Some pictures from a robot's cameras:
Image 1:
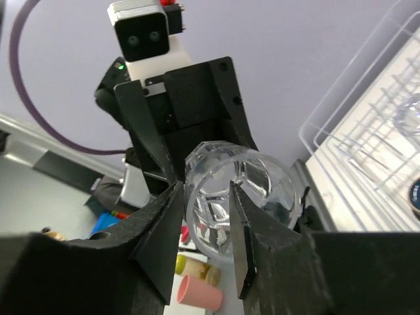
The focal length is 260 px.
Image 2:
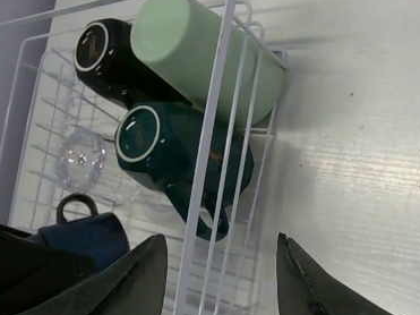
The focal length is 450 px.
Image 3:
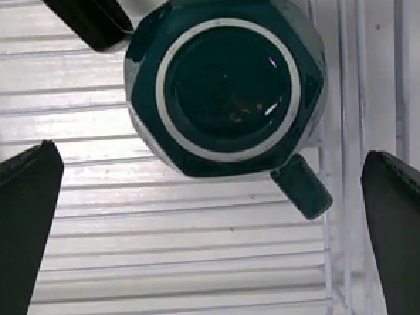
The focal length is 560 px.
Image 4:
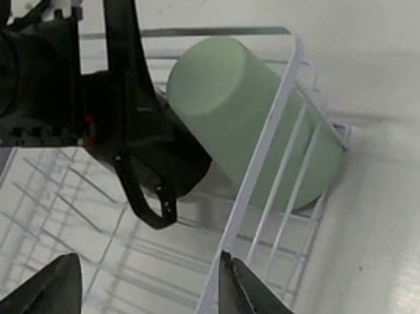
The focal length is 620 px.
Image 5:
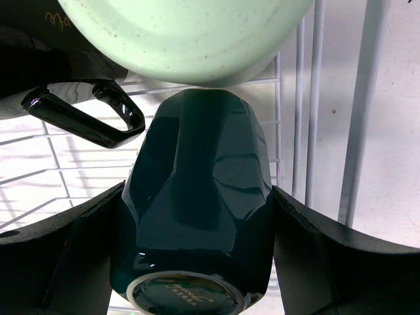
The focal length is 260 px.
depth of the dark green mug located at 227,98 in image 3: 7.1 in
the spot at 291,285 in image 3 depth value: 13.6 in
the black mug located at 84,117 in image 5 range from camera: 4.9 in
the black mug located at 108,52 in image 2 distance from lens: 16.1 in
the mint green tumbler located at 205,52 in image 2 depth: 13.7 in
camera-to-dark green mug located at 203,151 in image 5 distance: 4.3 in
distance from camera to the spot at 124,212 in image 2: 21.6 in
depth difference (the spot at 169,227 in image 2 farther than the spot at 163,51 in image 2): 6.2 in
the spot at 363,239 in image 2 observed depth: 13.9 in
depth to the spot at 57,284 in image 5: 3.0 in
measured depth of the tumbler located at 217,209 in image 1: 6.8 in
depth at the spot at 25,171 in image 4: 29.1 in
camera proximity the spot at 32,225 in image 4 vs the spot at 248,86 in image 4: the spot at 248,86 in image 4
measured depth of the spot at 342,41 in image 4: 20.5 in
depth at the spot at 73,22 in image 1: 24.2 in
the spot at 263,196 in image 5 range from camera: 4.3 in
